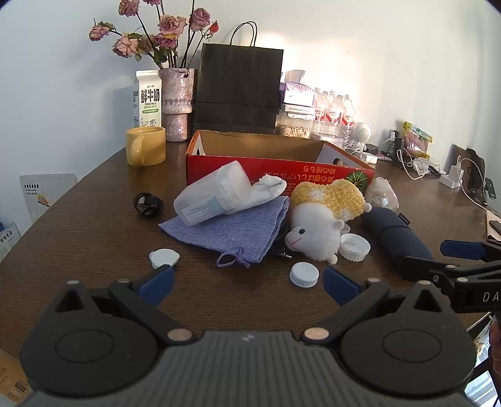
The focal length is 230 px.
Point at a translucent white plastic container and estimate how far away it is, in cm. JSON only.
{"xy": [223, 191], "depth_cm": 25.4}
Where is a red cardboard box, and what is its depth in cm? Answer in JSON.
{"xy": [298, 164], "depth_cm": 35.3}
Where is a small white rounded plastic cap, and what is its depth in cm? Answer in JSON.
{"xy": [303, 274], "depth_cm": 22.2}
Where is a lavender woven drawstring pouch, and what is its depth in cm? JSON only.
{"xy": [244, 235], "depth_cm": 24.0}
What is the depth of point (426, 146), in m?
0.85
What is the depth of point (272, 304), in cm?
19.8
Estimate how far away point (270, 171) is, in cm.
35.3
